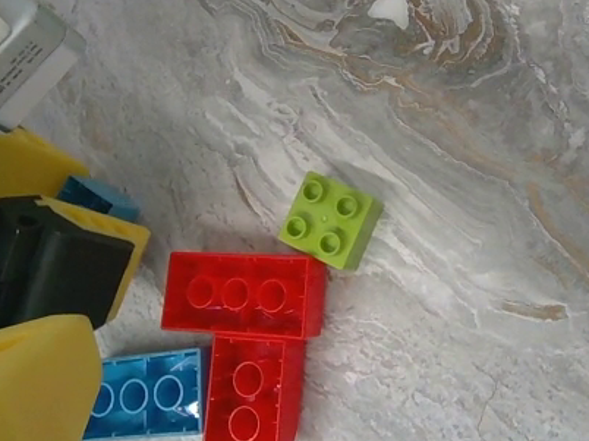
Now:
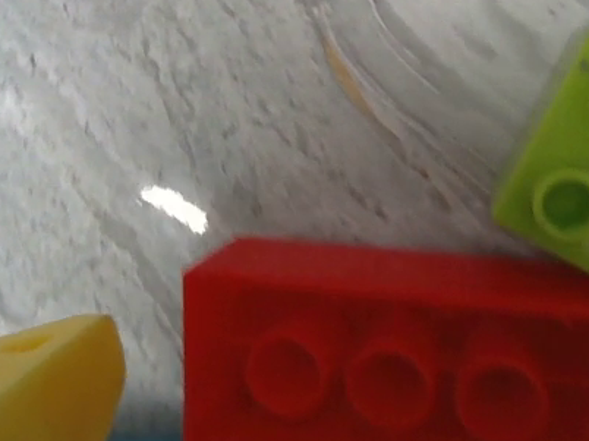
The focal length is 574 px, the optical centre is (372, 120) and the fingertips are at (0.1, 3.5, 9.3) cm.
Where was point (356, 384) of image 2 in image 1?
[224, 294]
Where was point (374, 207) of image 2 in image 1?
[249, 244]
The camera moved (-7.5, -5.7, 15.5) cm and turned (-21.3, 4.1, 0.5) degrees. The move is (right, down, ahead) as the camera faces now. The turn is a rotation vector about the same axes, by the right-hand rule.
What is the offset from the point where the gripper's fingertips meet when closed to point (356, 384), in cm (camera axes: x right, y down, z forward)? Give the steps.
Same point in image 1: (224, 294)
Lens distortion: small
Without the rotation = (224, 294) rotated by (21.3, -4.1, -0.5) degrees = (187, 78)
Shift in y = 78 - 384 = -306 px
Pixels from centre = 78 - 120 = -42 px
Depth = (focal length * move down - pixels from centre * move ahead) / shift = (574 * (-5.7) - (-42) * 15.5) / (-306) = (-3271.8 - (-651)) / (-306) = -2620.8 / (-306) = 8.6 cm
Right of the camera = (x - centre x) * depth / focal length = (356 - 372) * 8.6 / 574 = -0.2 cm
Down from the camera = (y - centre y) * depth / focal length = (384 - 120) * 8.6 / 574 = 4.0 cm
From the fingertips = (right, down, depth) - fingertips = (-0.2, 4.0, 8.6) - (0.1, 3.5, 9.3) = (-0.3, 0.5, -0.7) cm
Between the fingers? yes
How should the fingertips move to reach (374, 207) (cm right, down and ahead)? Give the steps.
Same point in image 1: (249, 244)
Lens distortion: small
Without the rotation = (249, 244) rotated by (21.3, -4.1, -0.5) degrees = (207, 29)
Shift in y = 29 - 207 = -178 px
Pixels from centre = 29 - 120 = -91 px
Depth = (focal length * move down - pixels from centre * move ahead) / shift = (574 * (-5.7) - (-91) * 15.5) / (-178) = (-3271.8 - (-1410.5)) / (-178) = -1861.3 / (-178) = 10.5 cm
Right of the camera = (x - centre x) * depth / focal length = (374 - 372) * 10.5 / 574 = 0.0 cm
Down from the camera = (y - centre y) * depth / focal length = (207 - 120) * 10.5 / 574 = 1.6 cm
From the fingertips = (right, down, depth) - fingertips = (0.0, 1.6, 10.5) - (0.1, 3.5, 9.3) = (-0.1, -1.9, 1.2) cm
Between the fingers? no
